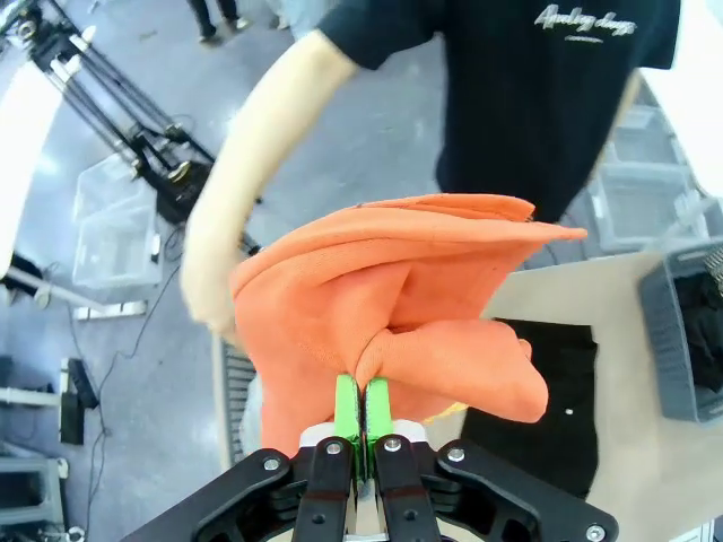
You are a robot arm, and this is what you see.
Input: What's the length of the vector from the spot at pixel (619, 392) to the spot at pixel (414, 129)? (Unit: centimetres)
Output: Roughly 156.2 cm.
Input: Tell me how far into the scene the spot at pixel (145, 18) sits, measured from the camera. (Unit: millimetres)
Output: Roughly 2631 mm.
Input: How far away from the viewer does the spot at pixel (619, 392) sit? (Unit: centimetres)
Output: Roughly 61.6 cm.
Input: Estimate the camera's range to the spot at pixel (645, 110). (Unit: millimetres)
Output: Roughly 1615 mm.
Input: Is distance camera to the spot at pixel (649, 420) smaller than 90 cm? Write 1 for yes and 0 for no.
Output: 1
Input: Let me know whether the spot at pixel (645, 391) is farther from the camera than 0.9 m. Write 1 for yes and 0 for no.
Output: 0
